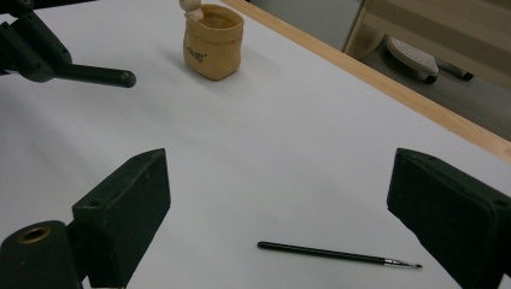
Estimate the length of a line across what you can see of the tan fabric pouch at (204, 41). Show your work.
Real size ≈ 7.8 cm
Endpoints: (183, 40), (240, 44)
Apparent size = √((240 - 183)² + (44 - 40)²) = 57 px
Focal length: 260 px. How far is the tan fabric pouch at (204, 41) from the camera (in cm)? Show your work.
Depth = focal length · real size / apparent size = 260 · 7.8 / 57 = 35.6 cm
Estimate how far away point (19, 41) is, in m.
0.174
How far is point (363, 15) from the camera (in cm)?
136.8
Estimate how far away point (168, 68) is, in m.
0.381
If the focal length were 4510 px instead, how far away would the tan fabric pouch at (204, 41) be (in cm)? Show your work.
Depth = focal length · real size / apparent size = 4510 · 7.8 / 57 = 617.2 cm
